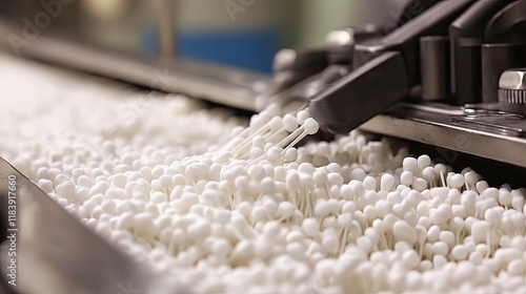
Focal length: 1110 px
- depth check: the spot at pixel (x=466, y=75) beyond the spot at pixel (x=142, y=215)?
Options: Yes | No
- Yes
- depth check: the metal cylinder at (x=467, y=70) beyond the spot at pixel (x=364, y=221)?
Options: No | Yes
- Yes
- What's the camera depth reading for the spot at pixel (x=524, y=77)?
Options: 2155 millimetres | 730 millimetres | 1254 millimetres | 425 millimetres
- 425 millimetres
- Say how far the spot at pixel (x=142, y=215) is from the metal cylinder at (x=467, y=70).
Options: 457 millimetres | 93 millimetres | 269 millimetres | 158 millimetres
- 158 millimetres
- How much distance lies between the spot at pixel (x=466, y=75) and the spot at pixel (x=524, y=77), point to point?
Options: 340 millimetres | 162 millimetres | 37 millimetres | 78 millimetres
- 37 millimetres
